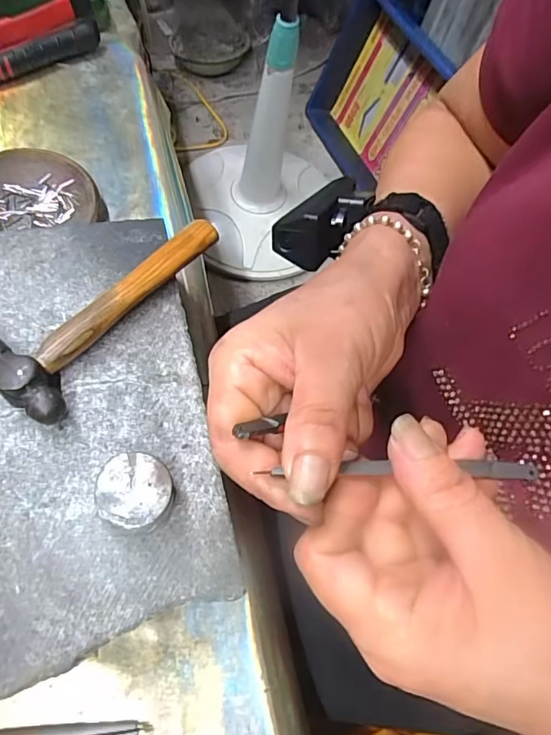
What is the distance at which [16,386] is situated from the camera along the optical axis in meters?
0.223

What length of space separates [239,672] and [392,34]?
1193 mm

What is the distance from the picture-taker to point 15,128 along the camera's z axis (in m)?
0.398

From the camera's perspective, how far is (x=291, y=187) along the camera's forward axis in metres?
1.123

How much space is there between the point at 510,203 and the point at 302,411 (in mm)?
131

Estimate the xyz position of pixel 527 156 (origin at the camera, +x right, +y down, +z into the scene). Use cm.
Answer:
(10.6, -9.0, 22.4)

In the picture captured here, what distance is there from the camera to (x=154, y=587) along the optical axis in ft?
0.701

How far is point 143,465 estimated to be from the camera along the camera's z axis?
21.8 cm

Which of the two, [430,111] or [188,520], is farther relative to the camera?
[430,111]

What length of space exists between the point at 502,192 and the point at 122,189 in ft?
0.920

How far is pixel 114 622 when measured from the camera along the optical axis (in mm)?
204

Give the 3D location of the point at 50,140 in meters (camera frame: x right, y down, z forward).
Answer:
(-0.191, -0.192, 0.397)

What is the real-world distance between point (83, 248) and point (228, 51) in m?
1.209

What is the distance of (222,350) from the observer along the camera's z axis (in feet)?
0.660

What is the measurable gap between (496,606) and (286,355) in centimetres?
10.9

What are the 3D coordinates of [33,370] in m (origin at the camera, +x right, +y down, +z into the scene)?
(-0.120, 0.001, 0.227)

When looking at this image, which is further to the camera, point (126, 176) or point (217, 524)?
point (126, 176)

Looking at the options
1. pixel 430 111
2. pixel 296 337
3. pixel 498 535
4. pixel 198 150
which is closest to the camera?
pixel 498 535

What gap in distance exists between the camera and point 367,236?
0.811 ft

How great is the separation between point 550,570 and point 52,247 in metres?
0.289

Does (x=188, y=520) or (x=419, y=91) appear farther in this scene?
(x=419, y=91)

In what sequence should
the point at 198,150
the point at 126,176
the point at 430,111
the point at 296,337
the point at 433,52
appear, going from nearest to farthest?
1. the point at 296,337
2. the point at 430,111
3. the point at 126,176
4. the point at 433,52
5. the point at 198,150

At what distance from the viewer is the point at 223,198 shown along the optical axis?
1016 millimetres
